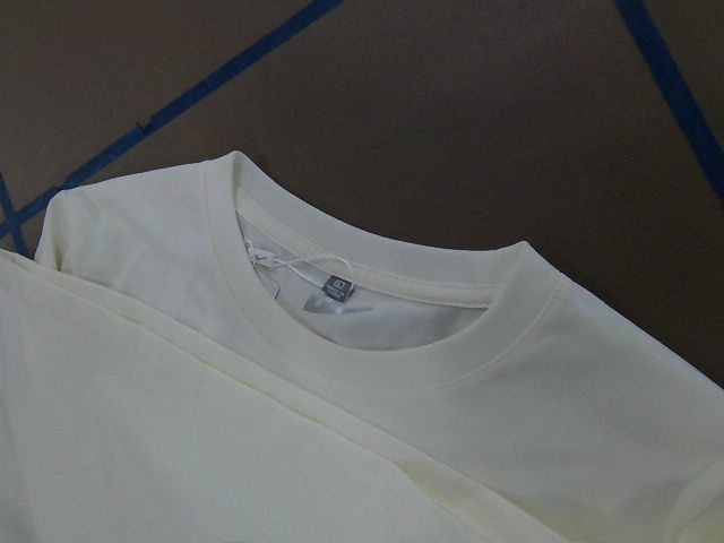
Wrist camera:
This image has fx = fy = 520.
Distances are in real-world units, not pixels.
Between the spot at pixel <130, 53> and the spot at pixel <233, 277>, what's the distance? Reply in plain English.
In the real scene, the spot at pixel <130, 53> and the spot at pixel <233, 277> are separated by 161 mm, point to point.
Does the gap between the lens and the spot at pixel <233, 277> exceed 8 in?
Yes.
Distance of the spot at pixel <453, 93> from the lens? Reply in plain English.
In this image, the depth of the spot at pixel <453, 93> is roughly 262 mm.
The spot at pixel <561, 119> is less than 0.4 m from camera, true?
Yes.
